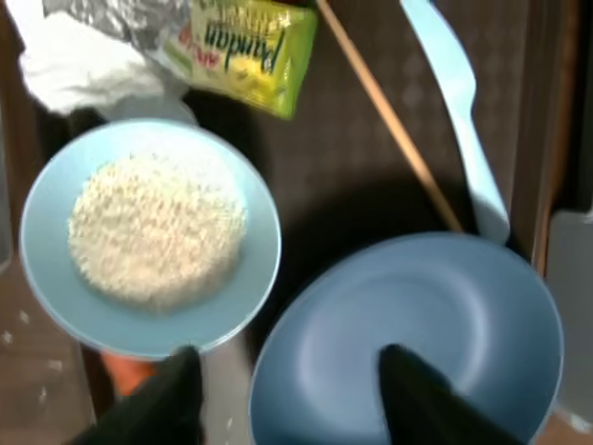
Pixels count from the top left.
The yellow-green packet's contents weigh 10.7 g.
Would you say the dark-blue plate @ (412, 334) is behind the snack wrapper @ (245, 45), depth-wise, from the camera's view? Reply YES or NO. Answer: YES.
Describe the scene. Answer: A brown surface holds a light-blue bowl with pale, grainy contents and a larger, darker blue dish. Near the top are a yellow-green packet, some crumpled silver and white material, a thin wooden stick and a light-blue utensil. Two dark, blurry gripper fingers reach in from the bottom edge.
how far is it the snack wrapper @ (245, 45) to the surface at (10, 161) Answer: 13.7 cm.
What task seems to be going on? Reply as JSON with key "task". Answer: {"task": "handling or clearing tableware and wrappers"}
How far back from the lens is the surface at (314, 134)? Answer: 23.6 cm.
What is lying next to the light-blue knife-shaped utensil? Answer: A thin wooden stick
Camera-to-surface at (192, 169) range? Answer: 21.0 cm.
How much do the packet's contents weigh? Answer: The packet's contents weigh 10.7 g.
